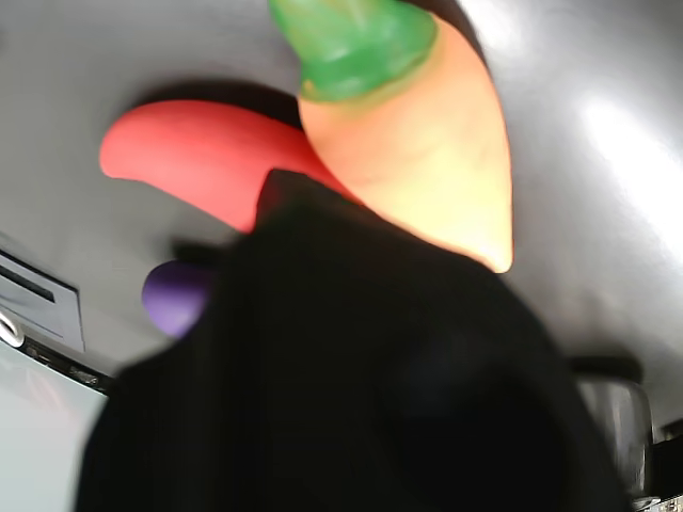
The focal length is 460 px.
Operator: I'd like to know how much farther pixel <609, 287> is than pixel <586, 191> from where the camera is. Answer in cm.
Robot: Pixel <609, 287> sits 4.2 centimetres further back.
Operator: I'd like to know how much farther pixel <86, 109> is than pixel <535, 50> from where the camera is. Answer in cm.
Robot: Pixel <86, 109> sits 4.5 centimetres further back.
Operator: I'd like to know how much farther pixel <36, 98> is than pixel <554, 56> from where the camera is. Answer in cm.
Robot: Pixel <36, 98> sits 4.2 centimetres further back.
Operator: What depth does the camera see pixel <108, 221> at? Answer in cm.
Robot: Roughly 22.0 centimetres from the viewpoint.
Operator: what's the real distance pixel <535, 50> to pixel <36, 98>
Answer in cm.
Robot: They're about 19.7 centimetres apart.
